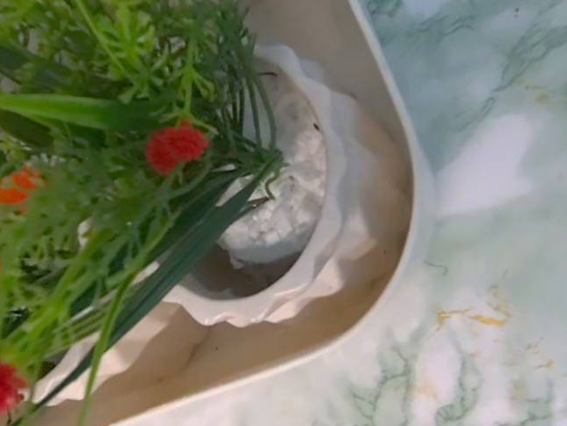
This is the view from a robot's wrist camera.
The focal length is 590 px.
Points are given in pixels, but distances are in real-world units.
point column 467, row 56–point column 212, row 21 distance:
13.1 cm.
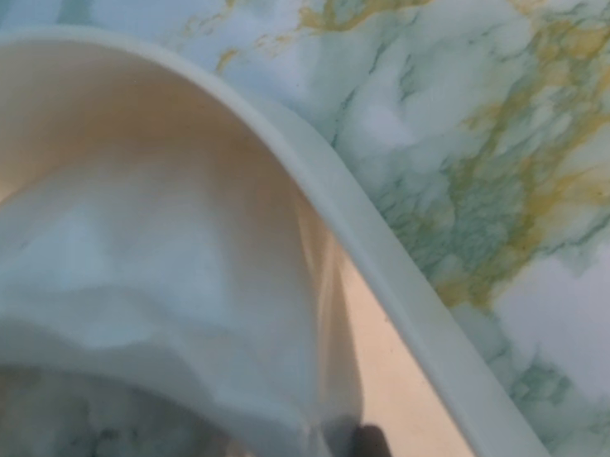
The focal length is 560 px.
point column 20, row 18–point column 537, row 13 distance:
15.1 cm.
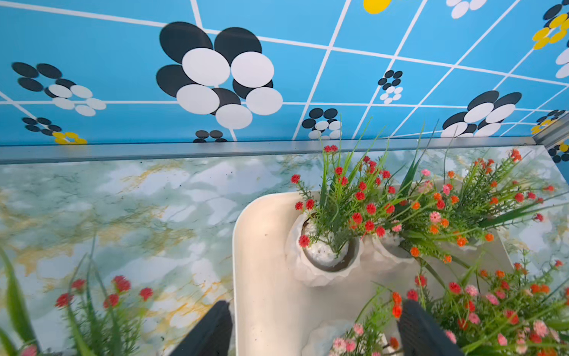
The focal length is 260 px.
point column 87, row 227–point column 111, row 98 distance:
15.9 cm.
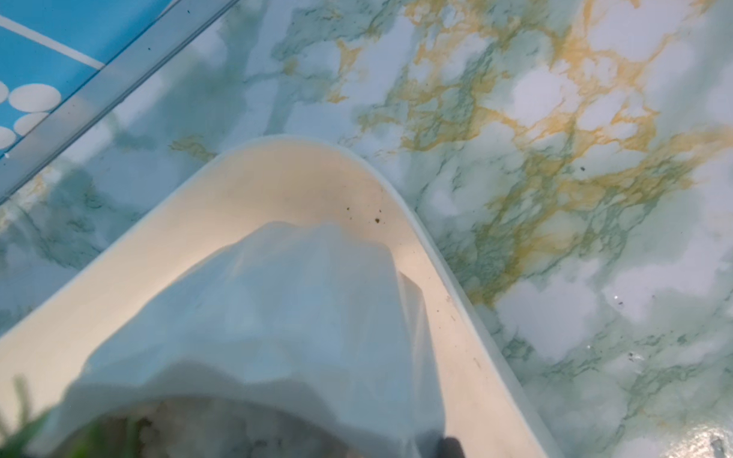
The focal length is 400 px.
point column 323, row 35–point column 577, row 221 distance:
15.8 cm.
